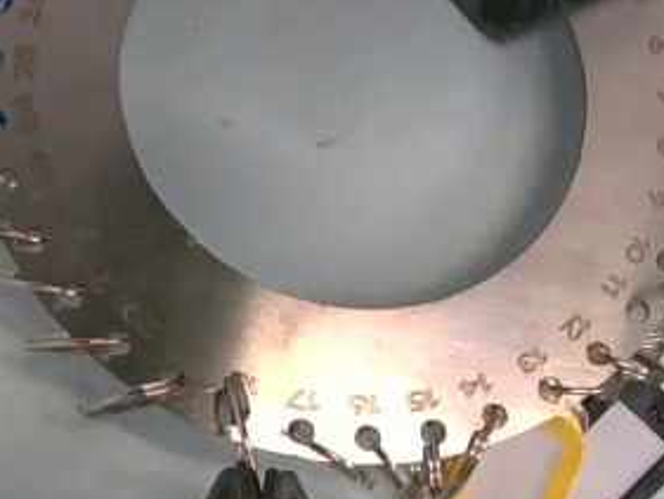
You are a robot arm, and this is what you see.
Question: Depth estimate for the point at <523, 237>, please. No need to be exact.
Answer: 188mm

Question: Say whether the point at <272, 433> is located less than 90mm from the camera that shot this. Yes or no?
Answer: no

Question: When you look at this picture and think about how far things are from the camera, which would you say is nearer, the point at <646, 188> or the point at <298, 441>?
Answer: the point at <298, 441>

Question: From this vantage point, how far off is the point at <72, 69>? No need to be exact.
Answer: 171mm

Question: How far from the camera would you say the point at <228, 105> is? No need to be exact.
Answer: 186mm

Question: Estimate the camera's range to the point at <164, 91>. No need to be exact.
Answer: 184mm

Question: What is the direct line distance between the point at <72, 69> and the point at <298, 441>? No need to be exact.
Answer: 79mm

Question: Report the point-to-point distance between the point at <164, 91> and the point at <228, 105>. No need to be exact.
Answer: 13mm

